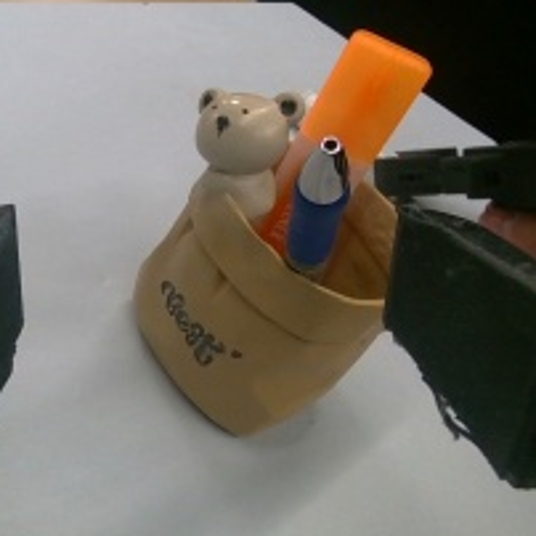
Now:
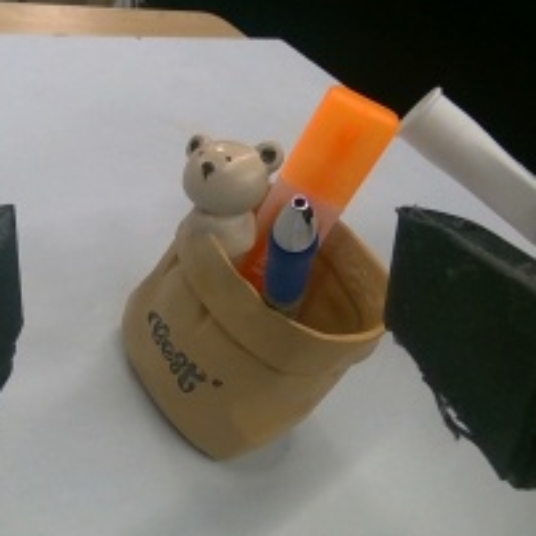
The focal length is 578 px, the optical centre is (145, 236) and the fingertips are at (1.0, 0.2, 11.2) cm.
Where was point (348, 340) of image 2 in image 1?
[378, 306]
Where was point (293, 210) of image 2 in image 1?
[323, 156]
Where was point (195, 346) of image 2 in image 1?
[211, 316]
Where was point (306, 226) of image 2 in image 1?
[337, 175]
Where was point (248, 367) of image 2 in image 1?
[269, 336]
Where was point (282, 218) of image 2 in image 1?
[308, 169]
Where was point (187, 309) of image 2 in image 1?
[202, 276]
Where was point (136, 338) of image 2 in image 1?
[149, 310]
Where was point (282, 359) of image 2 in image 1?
[306, 326]
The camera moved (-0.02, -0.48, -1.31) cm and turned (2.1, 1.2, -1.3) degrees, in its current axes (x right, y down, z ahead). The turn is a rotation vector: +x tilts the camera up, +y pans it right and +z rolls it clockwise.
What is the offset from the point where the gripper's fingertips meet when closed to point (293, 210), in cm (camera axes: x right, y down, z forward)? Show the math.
Match in image 1: (323, 156)
Lens distortion: small
With the camera's turn undone = (323, 156) rotated by (-2.1, -1.2, 1.3) degrees = (311, 182)
Disparity in y = 182 - 210 = -28 px
Pixels from centre = 182 - 236 = -54 px
Depth = (focal length * move down - pixels from centre * move ahead) / disparity = (578 * (-0.48) - (-54) * (-1.31)) / (-28) = (-277.44 - 70.74) / (-28) = -348.18 / (-28) = 12.4 cm
Right of the camera = (x - centre x) * depth / focal length = (293 - 145) * 12.4 / 578 = 3.2 cm
Down from the camera = (y - centre y) * depth / focal length = (210 - 236) * 12.4 / 578 = -0.6 cm
From the fingertips = (right, down, depth) - fingertips = (3.2, -0.6, 12.4) - (1.0, 0.2, 11.2) = (2.2, -0.8, 1.2) cm
If I closed now, would that point be between the fingertips? maybe
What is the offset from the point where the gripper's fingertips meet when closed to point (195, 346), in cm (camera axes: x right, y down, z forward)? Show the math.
Match in image 1: (211, 316)
Lens distortion: small
With the camera's turn undone = (211, 316) rotated by (-2.1, -1.2, 1.3) degrees = (197, 339)
Disparity in y = 339 - 346 = -7 px, too small to triangulate
Depth by eye ≈ 19.4 cm
Right of the camera = (x - centre x) * depth / focal length = (195 - 145) * 19.4 / 578 = 1.7 cm
Down from the camera = (y - centre y) * depth / focal length = (346 - 236) * 19.4 / 578 = 3.7 cm
From the fingertips = (right, down, depth) - fingertips = (1.7, 3.7, 19.4) - (1.0, 0.2, 11.2) = (0.7, 3.5, 8.2) cm
If I closed now, would that point be between the fingertips? no
